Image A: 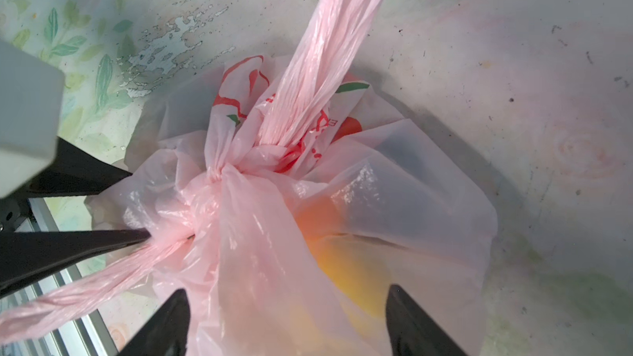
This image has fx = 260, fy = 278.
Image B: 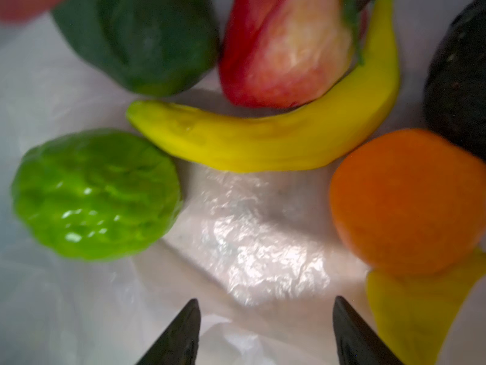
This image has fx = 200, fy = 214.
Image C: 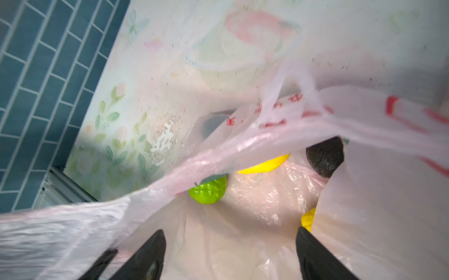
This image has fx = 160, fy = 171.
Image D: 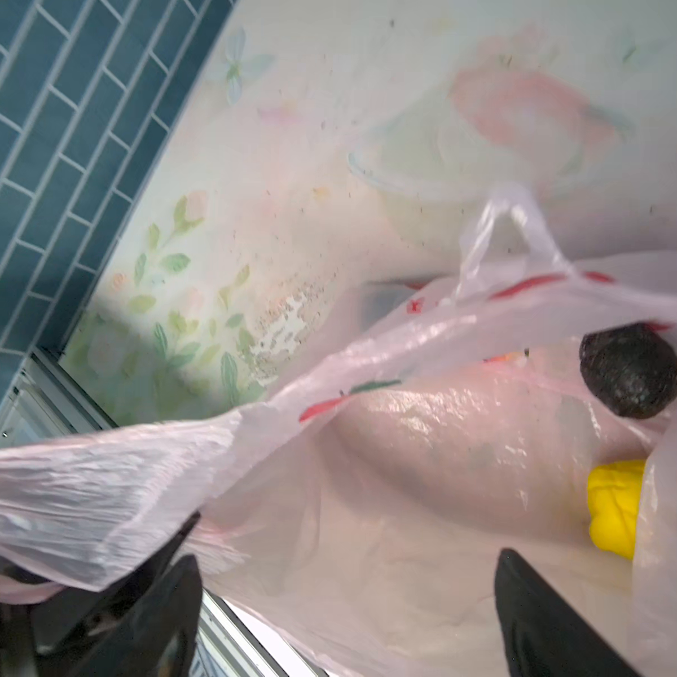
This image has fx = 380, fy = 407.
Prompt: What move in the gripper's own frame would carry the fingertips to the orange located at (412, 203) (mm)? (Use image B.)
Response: 61 millimetres to the right, 46 millimetres up and 9 millimetres forward

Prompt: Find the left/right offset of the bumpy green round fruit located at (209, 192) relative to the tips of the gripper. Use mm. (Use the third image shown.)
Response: 32 millimetres to the left

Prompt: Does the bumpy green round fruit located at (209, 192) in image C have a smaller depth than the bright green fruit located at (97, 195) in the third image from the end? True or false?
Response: false

